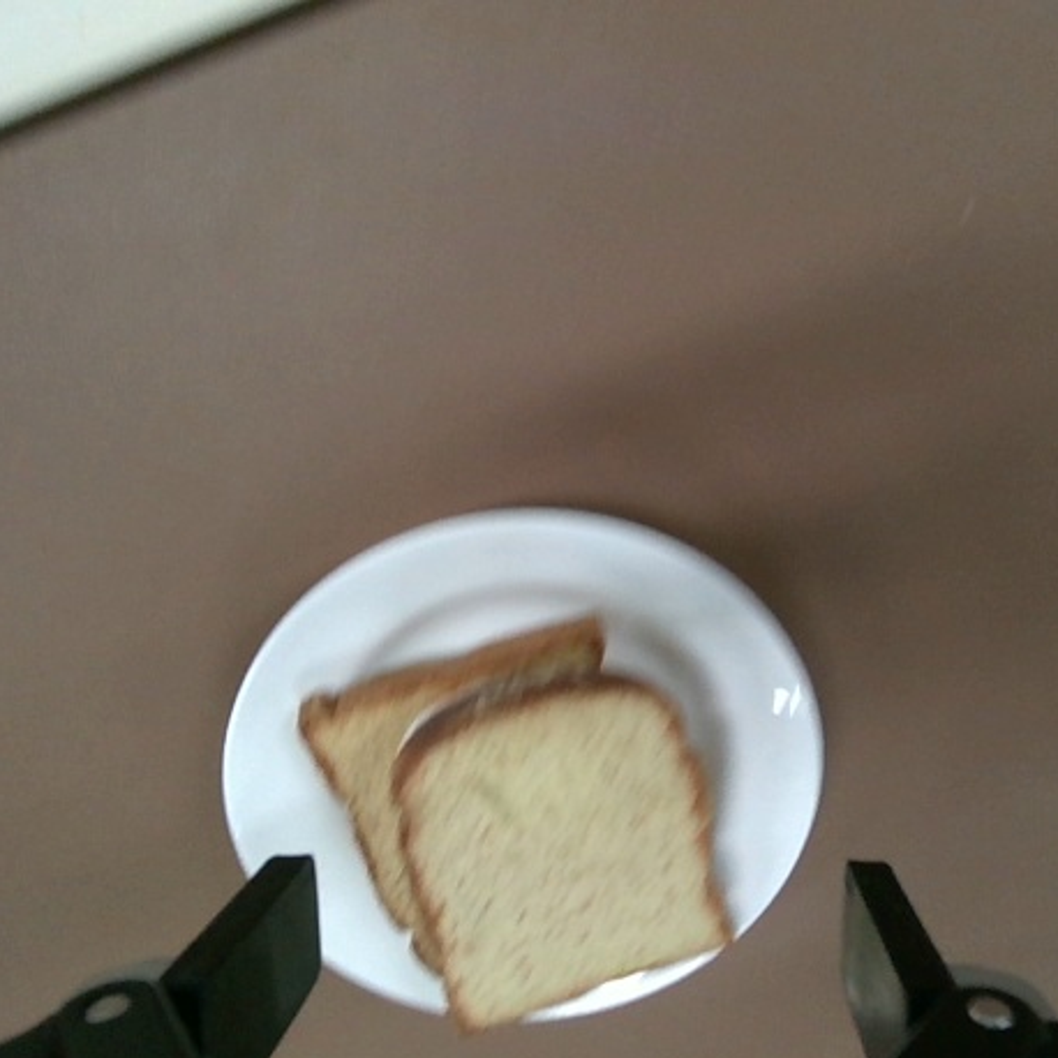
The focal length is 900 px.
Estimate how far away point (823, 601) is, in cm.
36.1
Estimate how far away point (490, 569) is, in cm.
31.6
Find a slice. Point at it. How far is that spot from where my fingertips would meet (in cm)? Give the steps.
Where the fingertips would meet: pixel (588, 883), depth ≈ 16.4 cm
Slice: pixel (557, 814), depth ≈ 30.6 cm
Forward = object depth - fingertip depth = 30.6 - 16.4 = 14.2 cm
Right of the fingertips ≈ -2.0 cm
Down from the fingertips ≈ 2.8 cm
Straight-line distance = √(forward² + right² + down²) = √(14.2² + (-2.0)² + 2.8²) = 14.6 cm
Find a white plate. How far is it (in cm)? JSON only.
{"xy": [444, 587], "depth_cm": 31.8}
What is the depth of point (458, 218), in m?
0.299
